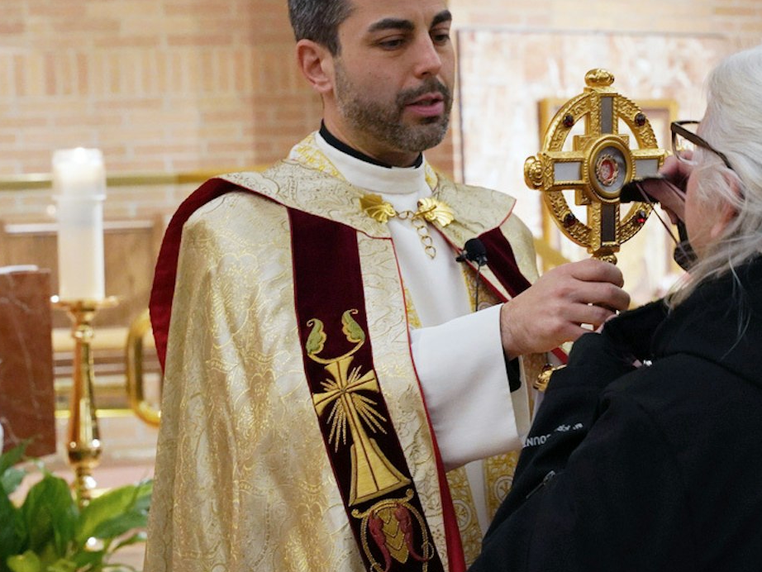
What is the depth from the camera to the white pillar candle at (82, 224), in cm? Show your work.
Opposite edges: (78, 147), (83, 300)
Real size across the view ≈ 32.3 cm
Size in the image = √((83 - 78)² + (300 - 147)²) = 153 px
Focal length ≈ 1540 px
Depth = focal length × real size / size in the image = 1540 × 32.3 / 153 = 325.1 cm
